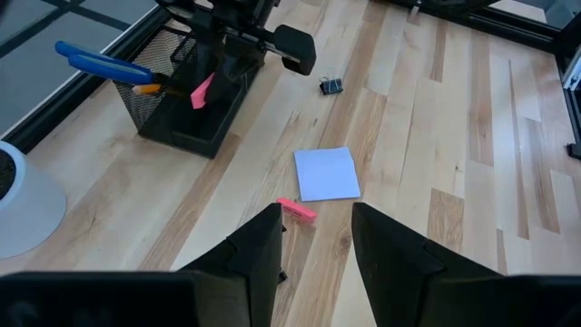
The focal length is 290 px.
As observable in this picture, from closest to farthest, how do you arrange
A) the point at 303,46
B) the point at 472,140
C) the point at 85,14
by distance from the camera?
the point at 303,46, the point at 472,140, the point at 85,14

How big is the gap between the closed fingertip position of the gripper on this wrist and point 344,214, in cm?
26.2

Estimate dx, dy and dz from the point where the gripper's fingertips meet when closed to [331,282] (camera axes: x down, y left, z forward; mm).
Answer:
(107, -33, 209)

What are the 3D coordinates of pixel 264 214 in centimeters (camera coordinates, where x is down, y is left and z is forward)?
(1.5, 0.9, 9.3)

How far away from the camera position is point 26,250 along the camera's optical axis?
29.3cm

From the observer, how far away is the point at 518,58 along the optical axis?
1.970 ft

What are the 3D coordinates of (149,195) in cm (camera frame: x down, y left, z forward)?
(3.4, 16.7, 34.2)

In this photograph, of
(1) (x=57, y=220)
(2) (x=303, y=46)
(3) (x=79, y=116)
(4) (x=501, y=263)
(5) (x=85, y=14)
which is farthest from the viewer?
(5) (x=85, y=14)

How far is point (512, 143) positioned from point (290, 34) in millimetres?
410

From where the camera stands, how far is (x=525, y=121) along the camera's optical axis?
50.1 cm

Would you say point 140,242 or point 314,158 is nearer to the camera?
point 140,242

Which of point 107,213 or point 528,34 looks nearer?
point 107,213

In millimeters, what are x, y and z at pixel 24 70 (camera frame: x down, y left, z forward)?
(-483, 1346, 1466)

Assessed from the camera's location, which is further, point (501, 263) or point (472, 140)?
point (472, 140)

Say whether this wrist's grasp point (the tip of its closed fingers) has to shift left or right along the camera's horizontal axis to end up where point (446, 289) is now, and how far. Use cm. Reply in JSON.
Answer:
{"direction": "right", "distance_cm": 1.7}

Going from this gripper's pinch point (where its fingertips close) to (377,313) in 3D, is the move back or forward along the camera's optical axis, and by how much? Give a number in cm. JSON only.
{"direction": "back", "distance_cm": 2.6}

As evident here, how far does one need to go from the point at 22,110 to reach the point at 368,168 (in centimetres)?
171.0

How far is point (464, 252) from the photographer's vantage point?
0.36 m

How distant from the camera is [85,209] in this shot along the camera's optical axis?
32.3 centimetres

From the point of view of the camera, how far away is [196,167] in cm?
36.9

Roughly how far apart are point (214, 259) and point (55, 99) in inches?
17.10

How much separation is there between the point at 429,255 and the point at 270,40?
0.28 meters

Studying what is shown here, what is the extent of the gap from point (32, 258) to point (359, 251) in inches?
13.75

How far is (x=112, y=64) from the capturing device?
0.26m

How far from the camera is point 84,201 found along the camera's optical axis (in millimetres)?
328

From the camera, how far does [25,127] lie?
348 mm

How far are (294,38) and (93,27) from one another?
77.15 inches
